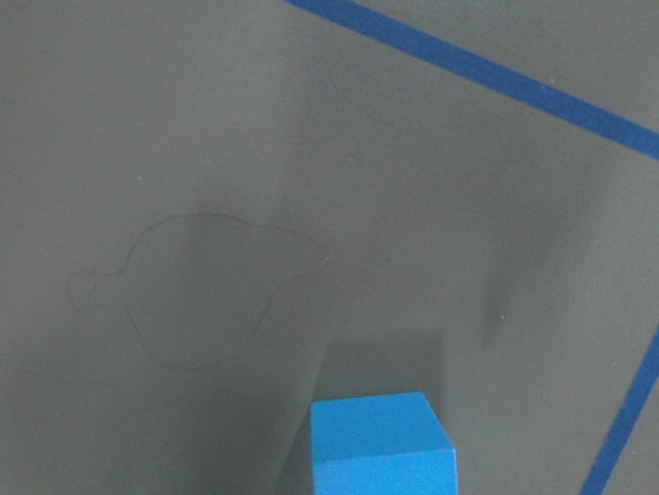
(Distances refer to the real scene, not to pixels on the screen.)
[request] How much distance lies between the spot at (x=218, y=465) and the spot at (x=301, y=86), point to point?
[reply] 16.8 cm.
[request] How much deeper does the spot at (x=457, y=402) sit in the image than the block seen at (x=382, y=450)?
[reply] 5.2 cm.
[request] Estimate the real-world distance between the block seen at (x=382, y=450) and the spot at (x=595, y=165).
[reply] 14.7 cm.
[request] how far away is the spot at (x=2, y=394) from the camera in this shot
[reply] 20.3 cm.
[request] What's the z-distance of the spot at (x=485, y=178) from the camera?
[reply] 20.1 cm.
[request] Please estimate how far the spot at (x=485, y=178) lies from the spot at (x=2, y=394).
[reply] 22.6 cm.
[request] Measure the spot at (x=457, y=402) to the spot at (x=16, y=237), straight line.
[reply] 20.1 cm.
